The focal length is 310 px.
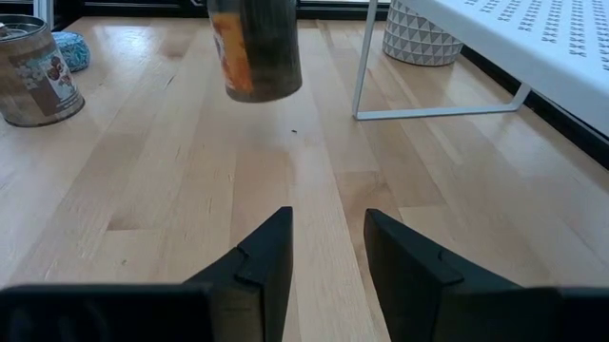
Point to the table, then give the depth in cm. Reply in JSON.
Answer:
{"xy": [409, 112], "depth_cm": 38.1}

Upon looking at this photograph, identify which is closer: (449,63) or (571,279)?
(571,279)

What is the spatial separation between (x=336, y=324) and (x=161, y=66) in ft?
1.408

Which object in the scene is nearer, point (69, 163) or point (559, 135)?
point (69, 163)

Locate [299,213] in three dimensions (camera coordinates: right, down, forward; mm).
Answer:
(-3, 35, 256)

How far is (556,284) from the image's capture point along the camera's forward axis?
21.7cm

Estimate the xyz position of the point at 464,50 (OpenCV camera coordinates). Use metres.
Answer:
(0.283, -0.208, 0.536)

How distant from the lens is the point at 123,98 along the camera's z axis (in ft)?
1.247

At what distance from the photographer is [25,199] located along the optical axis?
25.2cm

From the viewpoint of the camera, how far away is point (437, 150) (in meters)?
0.328

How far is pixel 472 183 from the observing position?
11.47 inches

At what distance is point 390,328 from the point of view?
8.4 centimetres

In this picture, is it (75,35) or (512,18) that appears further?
(75,35)

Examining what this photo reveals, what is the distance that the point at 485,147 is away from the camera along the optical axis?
1.102 ft

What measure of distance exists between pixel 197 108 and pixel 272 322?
337 millimetres

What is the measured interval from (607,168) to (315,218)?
1.028 ft

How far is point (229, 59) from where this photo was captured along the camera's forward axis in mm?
279

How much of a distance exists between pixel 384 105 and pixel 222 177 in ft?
0.747
